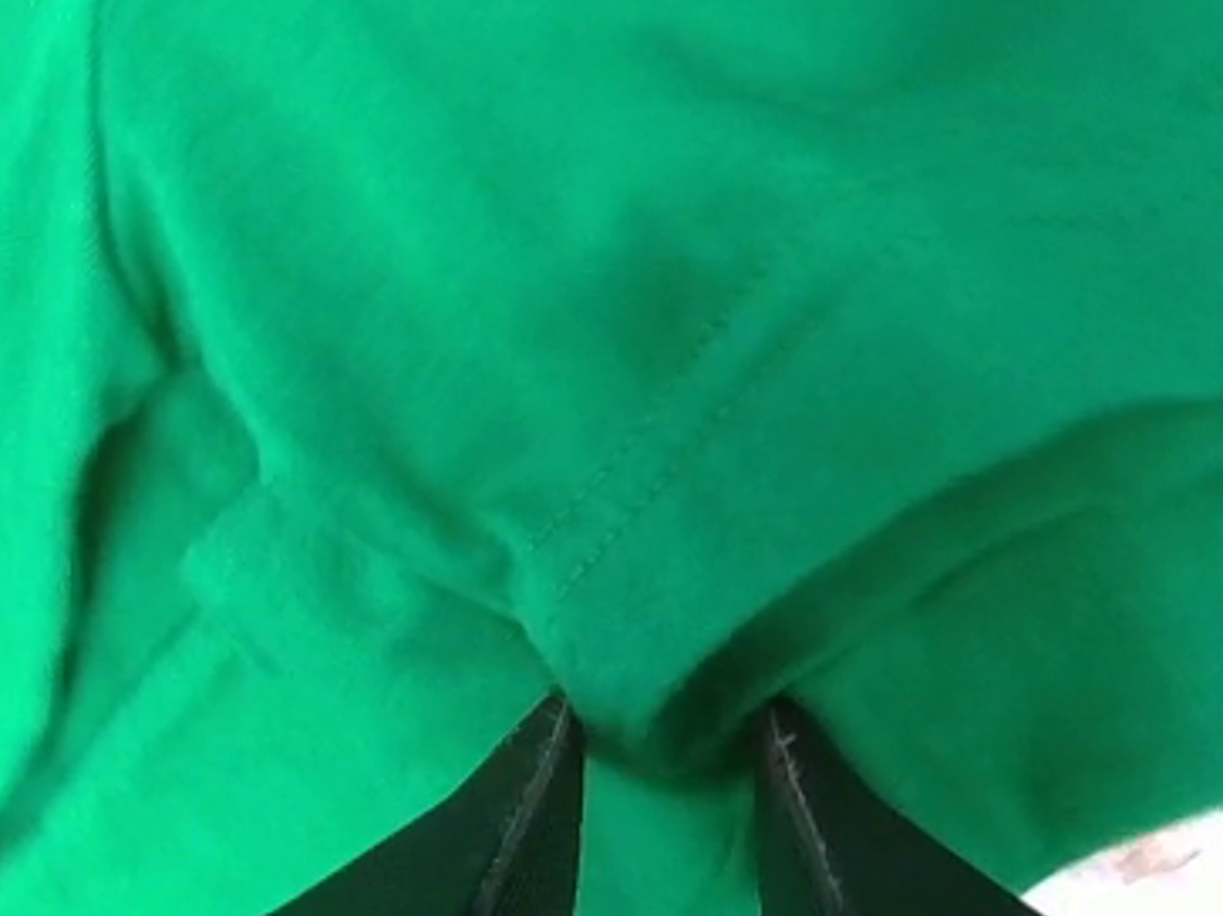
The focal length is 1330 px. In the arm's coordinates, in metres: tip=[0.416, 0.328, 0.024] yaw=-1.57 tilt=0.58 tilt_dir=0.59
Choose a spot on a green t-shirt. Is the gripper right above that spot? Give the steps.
Green t-shirt: pixel (1056, 250)
Spot straight below the gripper: (666, 720)
Offset right in the image ≈ 0.037 m
Offset up in the image ≈ 0.056 m
Image right, in the arm's axes = (cos(yaw), sin(yaw)) = (cos(-1.57), sin(-1.57)) = (0.001, -1.000)
Image up, in the arm's axes = (-sin(yaw), cos(yaw)) = (1.000, 0.001)
Move = offset right × image right + offset up × image up = 0.037 × (0.001, -1.000) + 0.056 × (1.000, 0.001) = (0.056, -0.037) m
Target = tip + move = (0.416, 0.328) + (0.056, -0.037) = (0.472, 0.291) m
Distance to move = √(0.056² + (-0.037)²) = 0.067 m
Lined up (within 0.02 m)? 0.067 ≥ 0.02, so no
